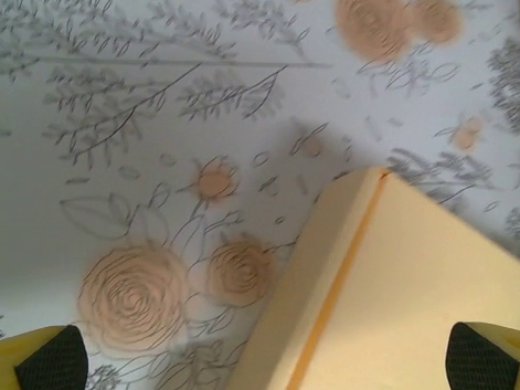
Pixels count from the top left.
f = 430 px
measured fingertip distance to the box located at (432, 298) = 0.09 m
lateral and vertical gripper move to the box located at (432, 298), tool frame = right by 0.06 m, then down by 0.03 m
